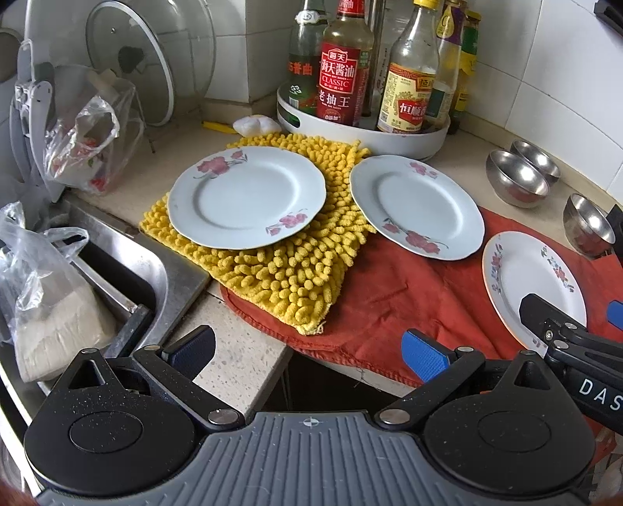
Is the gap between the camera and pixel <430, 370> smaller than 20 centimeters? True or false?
true
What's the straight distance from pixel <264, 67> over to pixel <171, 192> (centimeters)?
Around 28.1 centimeters, point to point.
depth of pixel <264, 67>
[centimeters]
40.3 centimeters from the camera.
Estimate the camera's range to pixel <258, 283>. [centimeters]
That's 23.9 centimeters.
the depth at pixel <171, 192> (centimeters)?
It's roughly 29.1 centimeters from the lens.
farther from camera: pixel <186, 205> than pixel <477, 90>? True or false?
false
